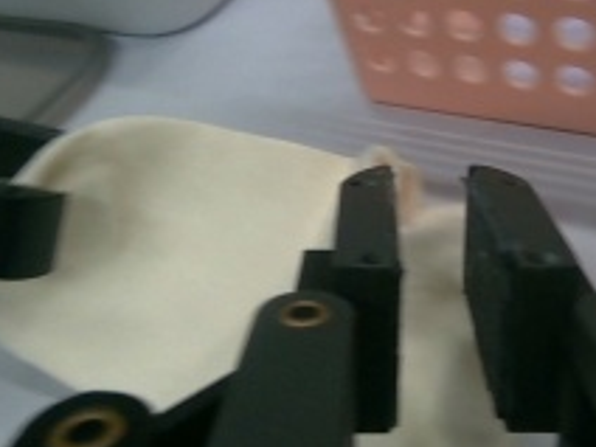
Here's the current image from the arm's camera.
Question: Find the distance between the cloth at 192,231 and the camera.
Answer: about 18.0 cm

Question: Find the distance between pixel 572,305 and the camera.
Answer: about 6.9 cm

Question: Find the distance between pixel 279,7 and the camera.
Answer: about 27.0 cm

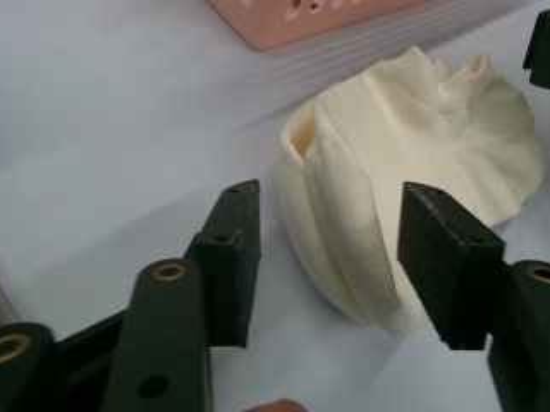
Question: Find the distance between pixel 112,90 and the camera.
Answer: about 13.8 cm

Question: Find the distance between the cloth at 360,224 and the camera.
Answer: about 9.0 cm

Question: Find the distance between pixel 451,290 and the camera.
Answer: about 7.1 cm

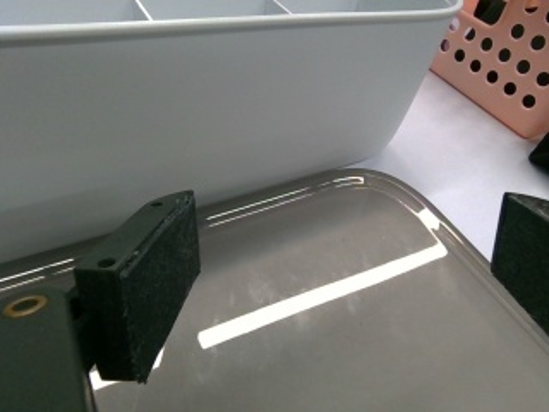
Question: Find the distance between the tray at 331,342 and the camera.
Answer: about 12.5 cm

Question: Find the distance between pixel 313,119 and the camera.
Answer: about 14.4 cm

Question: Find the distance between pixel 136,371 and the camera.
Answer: about 6.6 cm

